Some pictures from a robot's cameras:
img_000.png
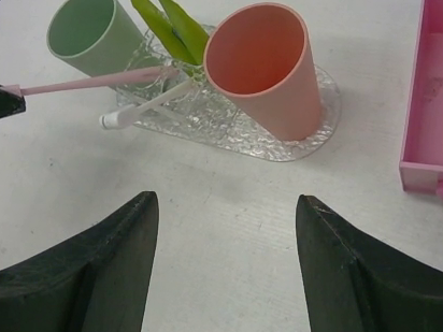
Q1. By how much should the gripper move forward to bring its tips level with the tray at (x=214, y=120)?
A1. 0.255 m

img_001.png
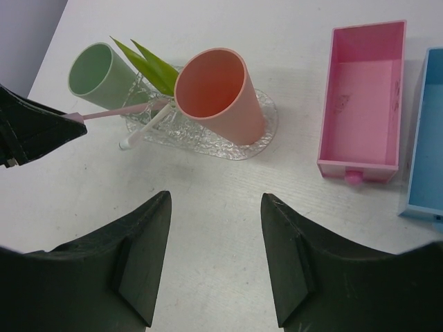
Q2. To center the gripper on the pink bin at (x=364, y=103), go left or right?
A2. Right

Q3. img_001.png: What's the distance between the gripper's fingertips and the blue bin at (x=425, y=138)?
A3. 0.294 m

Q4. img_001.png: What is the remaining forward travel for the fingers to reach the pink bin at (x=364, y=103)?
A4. 0.204 m

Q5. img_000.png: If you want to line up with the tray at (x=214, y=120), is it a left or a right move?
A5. Left

